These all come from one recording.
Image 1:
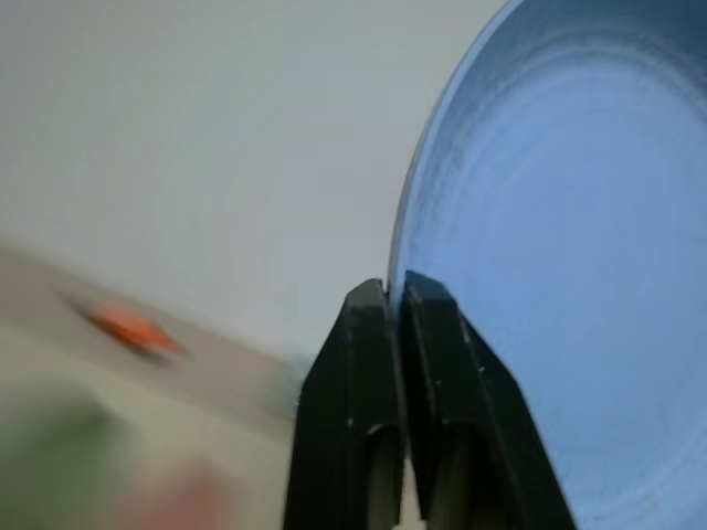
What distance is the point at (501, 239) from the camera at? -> 121 millimetres.
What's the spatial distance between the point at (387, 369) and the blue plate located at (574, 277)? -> 90 millimetres.
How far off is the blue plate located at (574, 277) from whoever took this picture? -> 130 millimetres.
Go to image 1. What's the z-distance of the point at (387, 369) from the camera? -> 66 millimetres.
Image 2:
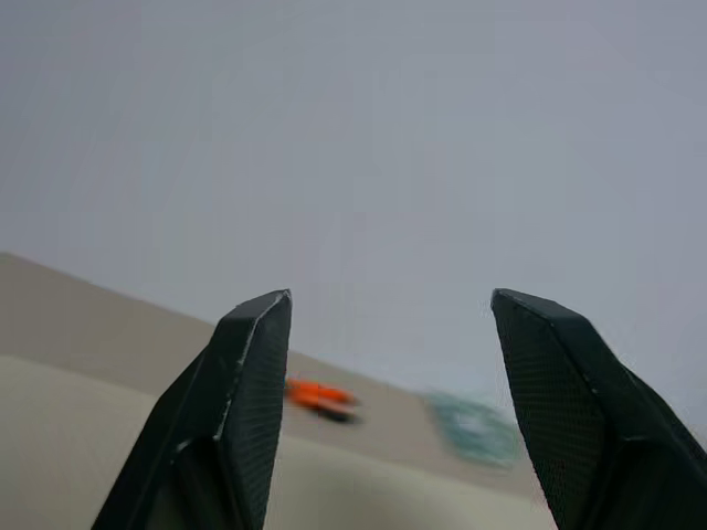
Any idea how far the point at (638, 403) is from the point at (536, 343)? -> 20 millimetres.
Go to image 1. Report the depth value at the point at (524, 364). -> 124 millimetres.
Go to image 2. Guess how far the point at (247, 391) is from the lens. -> 67 millimetres.
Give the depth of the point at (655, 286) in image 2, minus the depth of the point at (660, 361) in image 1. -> 676 millimetres.
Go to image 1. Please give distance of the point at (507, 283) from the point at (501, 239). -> 12 millimetres.
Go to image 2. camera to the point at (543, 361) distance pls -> 76 millimetres.
